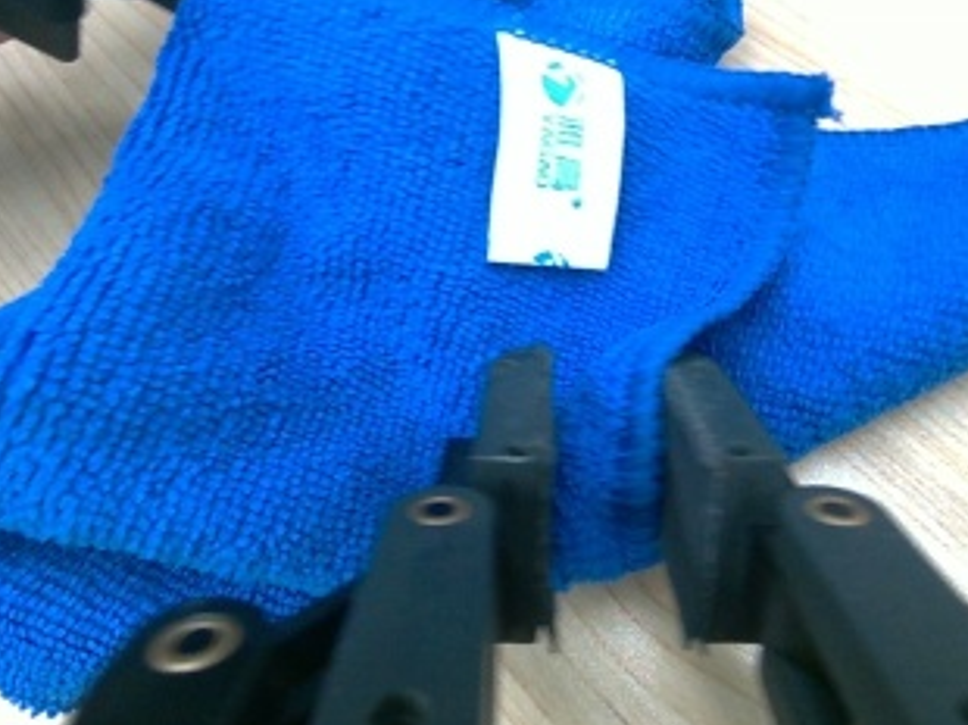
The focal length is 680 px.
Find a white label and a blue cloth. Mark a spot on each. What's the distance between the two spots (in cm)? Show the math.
White label: pixel (563, 92), depth ~ 9.6 cm
Blue cloth: pixel (160, 435), depth ~ 7.8 cm
Difference in the image plane ~ 6.6 cm
Depth difference = 9.6 - 7.8 = 1.8 cm
Distance = sqrt(difference in the image plane**2 + depth difference**2) = sqrt(6.6**2 + 1.8**2) = 6.8 cm
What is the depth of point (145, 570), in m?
0.082
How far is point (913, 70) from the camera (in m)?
0.151
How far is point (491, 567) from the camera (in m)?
0.060
